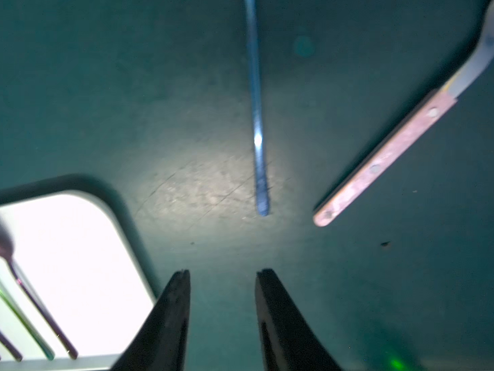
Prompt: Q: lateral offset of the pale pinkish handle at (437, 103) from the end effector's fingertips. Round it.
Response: 13 cm right

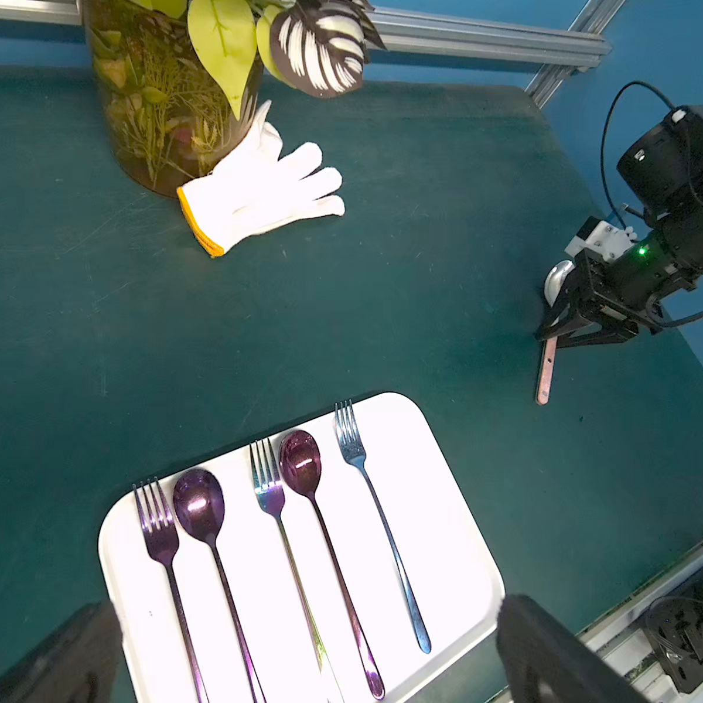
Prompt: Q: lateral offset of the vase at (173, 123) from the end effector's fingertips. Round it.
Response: 12 cm left

